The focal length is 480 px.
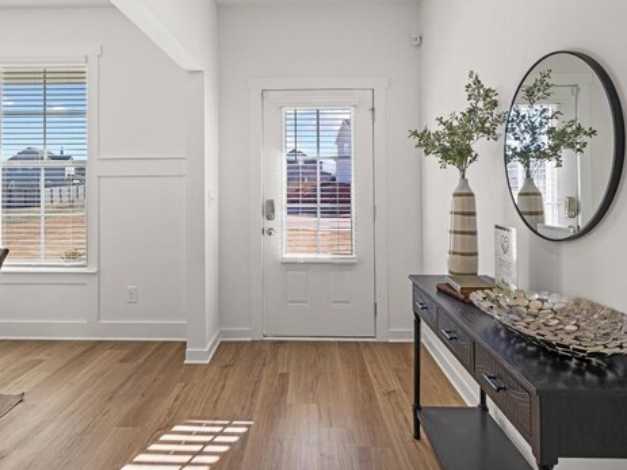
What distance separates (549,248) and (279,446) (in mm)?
1532

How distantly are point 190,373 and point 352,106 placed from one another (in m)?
2.43

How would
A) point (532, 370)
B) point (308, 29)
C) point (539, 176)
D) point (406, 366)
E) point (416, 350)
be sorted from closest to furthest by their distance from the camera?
point (532, 370) < point (539, 176) < point (416, 350) < point (406, 366) < point (308, 29)

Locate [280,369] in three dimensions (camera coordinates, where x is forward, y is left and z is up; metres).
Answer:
(3.40, 0.22, -0.94)

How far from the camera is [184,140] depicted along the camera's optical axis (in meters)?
3.95

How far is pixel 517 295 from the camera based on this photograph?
1.57m

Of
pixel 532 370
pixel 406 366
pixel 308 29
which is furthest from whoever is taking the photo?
pixel 308 29

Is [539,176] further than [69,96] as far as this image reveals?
No

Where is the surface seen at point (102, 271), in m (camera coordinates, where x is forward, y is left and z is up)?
(4.25, 1.79, -0.31)

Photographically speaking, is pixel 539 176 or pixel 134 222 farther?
pixel 134 222

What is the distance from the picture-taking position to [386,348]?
3.86 meters

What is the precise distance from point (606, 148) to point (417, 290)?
1.19 metres

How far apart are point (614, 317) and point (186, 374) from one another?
2777 mm

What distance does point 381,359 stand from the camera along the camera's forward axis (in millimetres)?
3583

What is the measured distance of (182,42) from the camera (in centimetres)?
311

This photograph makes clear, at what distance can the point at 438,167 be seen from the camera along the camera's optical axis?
3.43m

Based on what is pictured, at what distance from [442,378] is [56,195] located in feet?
11.5

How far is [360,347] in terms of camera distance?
12.8ft

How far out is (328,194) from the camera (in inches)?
159

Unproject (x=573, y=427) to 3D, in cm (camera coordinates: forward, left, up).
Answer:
(102, -58, -43)

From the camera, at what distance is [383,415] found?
2.62 meters

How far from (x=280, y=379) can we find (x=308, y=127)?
6.72 ft
